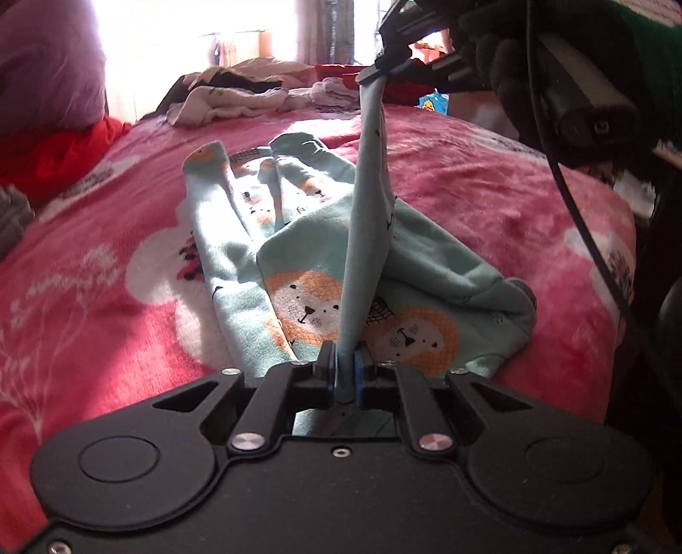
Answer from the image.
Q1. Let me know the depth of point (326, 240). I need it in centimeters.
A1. 23.2 cm

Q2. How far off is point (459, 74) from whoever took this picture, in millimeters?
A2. 205 mm

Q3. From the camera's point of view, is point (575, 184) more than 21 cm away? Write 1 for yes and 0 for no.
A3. 1

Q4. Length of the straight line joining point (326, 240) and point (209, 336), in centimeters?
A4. 10.7 cm

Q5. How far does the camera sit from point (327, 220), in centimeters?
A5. 23.7 cm

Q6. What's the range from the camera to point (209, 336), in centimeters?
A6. 18.6 cm

